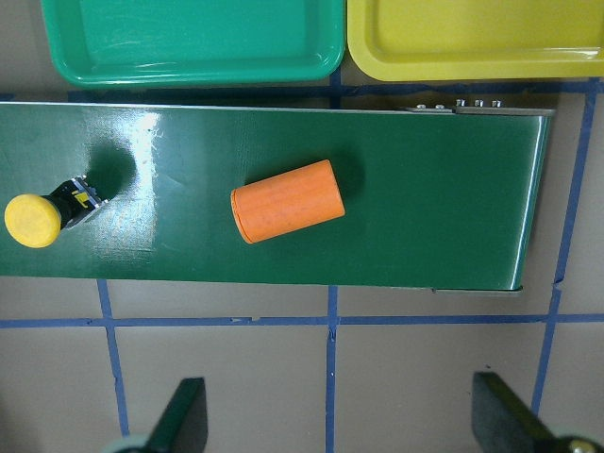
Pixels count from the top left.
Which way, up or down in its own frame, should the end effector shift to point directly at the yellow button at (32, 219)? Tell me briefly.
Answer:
It's up.
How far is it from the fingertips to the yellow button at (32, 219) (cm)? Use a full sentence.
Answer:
From the end effector fingertips to the yellow button at (32, 219) it is 25.9 cm.
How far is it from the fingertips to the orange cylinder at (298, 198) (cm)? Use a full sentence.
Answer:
From the end effector fingertips to the orange cylinder at (298, 198) it is 19.3 cm.
